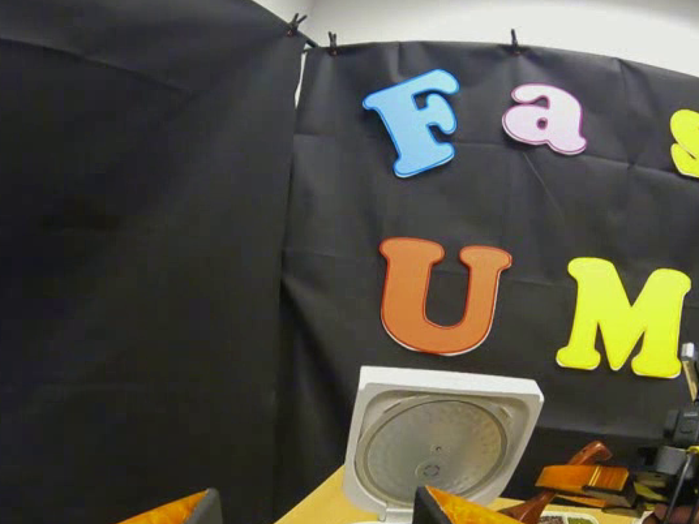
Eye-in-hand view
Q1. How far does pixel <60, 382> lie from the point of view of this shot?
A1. 56.7 cm

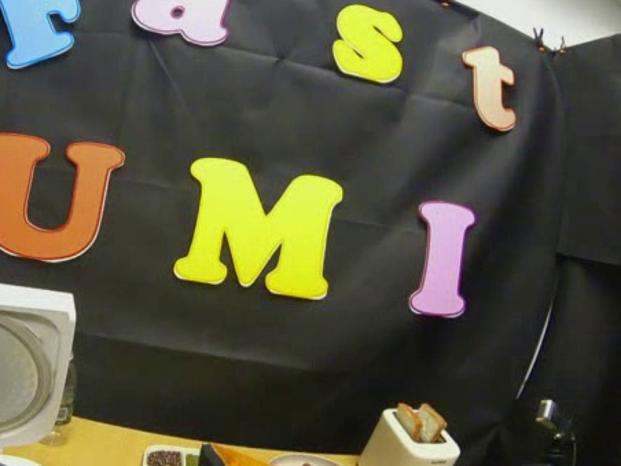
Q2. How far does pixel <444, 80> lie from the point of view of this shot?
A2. 100.3 cm

